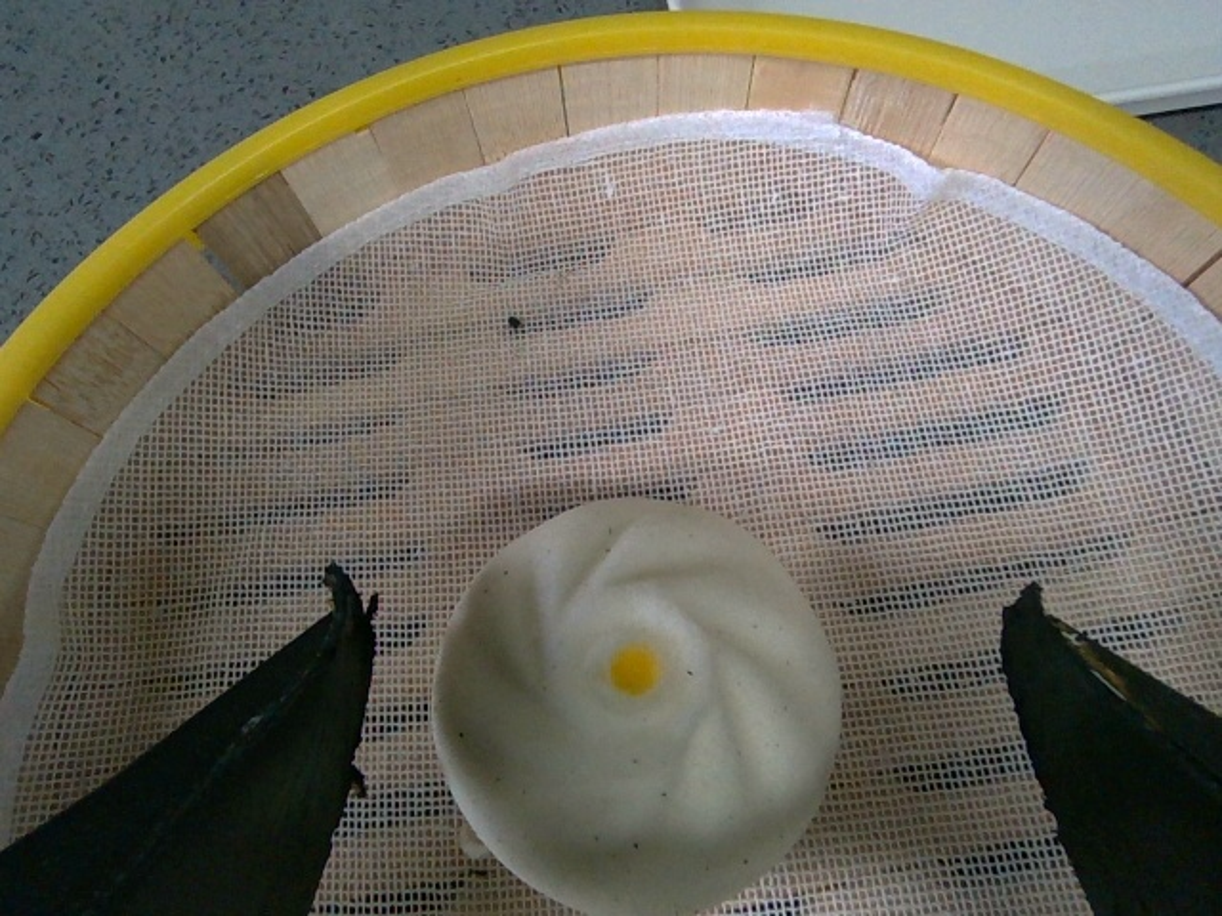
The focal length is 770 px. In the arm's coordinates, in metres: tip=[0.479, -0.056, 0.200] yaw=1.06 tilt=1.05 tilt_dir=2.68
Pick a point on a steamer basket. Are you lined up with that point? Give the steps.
Steamer basket: at (451, 113)
Where the gripper would land if lowered straight down: (676, 629)
Error right in the image ≈ -0.037 m
Error up in the image ≈ 0.089 m
Image right, in the arm's axes = (cos(yaw), sin(yaw)) = (cos(1.06), sin(1.06)) = (0.489, 0.872)
Image up, in the arm's axes = (-sin(yaw), cos(yaw)) = (-0.872, 0.489)
Move = error right × image right + error up × image up = -0.037 × (0.489, 0.872) + 0.089 × (-0.872, 0.489) = (-0.096, 0.011) m
Target = tip + move = (0.479, -0.056) + (-0.096, 0.011) = (0.383, -0.045) m
Length of the move = √((-0.096)² + 0.011²) = 0.097 m
Lined up (within 0.02 m)? 0.097 ≥ 0.02, so no
